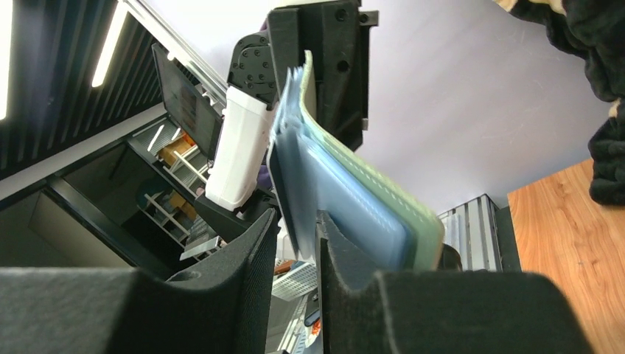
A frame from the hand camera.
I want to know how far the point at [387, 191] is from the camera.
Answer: ~4.6 inches.
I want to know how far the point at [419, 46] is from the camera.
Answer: ~22.3 inches.
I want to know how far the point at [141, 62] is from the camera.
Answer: ~143.2 inches.
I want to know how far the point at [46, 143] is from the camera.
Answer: ~127.7 inches.
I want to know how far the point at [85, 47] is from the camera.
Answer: ~108.1 inches.
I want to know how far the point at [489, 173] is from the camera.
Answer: ~25.3 inches.
